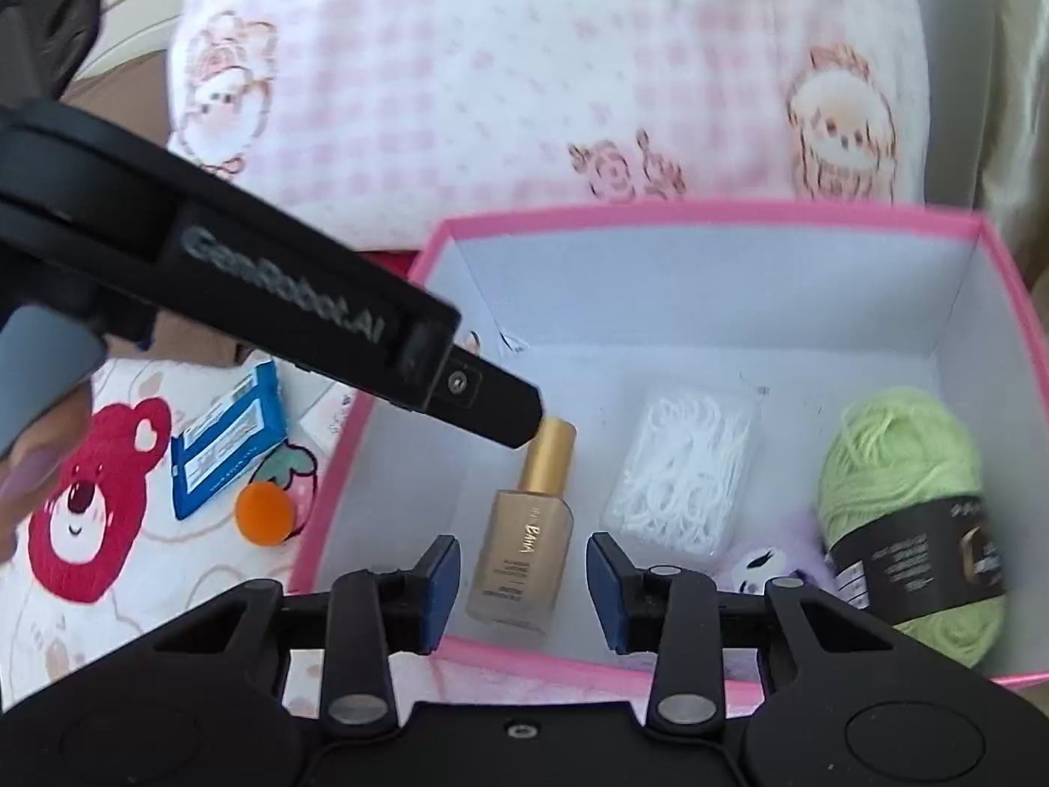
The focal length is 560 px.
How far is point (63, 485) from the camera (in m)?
0.43
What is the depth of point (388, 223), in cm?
39.6
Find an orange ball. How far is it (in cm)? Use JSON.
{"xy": [263, 506], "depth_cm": 32.0}
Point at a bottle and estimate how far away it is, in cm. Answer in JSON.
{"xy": [520, 564], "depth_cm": 25.1}
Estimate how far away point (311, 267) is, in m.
0.07
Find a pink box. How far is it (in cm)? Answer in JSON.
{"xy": [819, 304], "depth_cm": 26.7}
